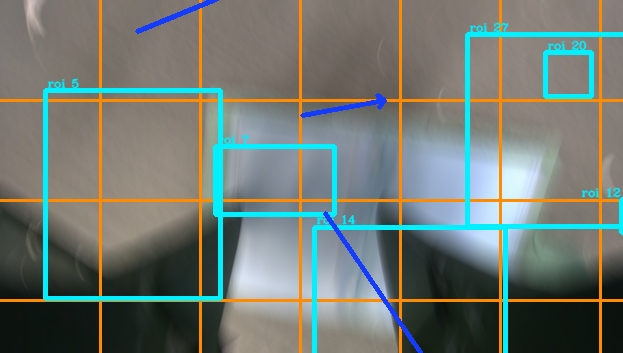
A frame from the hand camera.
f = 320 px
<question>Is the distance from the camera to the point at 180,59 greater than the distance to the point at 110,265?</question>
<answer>Yes.</answer>
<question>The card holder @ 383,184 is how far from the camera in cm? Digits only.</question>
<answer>14.9</answer>
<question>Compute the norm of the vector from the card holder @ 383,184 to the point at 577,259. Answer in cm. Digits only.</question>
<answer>10.1</answer>
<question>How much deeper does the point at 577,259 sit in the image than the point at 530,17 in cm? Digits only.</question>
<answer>2.0</answer>
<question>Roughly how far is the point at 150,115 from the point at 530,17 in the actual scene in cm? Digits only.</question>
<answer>17.6</answer>
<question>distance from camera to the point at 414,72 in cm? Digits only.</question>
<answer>14.0</answer>
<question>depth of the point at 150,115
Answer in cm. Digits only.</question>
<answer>15.6</answer>
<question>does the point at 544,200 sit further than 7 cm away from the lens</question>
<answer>Yes.</answer>
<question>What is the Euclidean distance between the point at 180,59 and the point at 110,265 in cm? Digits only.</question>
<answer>10.4</answer>
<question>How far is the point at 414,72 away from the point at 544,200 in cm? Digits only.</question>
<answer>8.4</answer>
